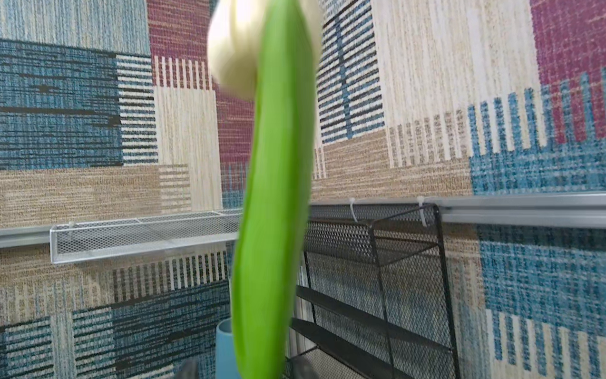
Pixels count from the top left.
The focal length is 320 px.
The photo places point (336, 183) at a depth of 26.4in.
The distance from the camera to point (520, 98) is 16.5in.
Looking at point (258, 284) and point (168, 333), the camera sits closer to point (258, 284).
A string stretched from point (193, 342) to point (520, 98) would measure 26.7in.
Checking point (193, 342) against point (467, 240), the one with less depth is point (467, 240).
